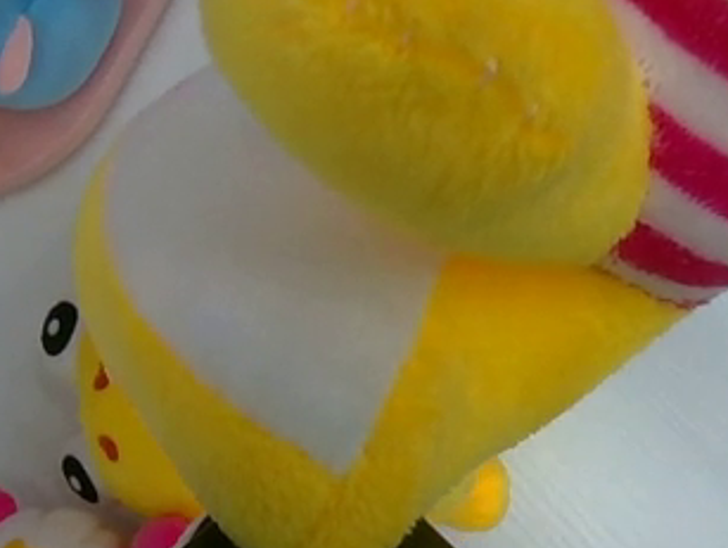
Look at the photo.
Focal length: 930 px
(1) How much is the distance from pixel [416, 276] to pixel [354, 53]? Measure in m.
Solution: 0.027
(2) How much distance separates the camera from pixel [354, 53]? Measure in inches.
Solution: 2.8
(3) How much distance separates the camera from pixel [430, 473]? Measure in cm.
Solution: 9.1
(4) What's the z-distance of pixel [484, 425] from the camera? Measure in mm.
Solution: 94
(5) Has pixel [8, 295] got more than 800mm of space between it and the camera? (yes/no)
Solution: No
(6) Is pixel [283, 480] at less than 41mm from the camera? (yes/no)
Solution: No
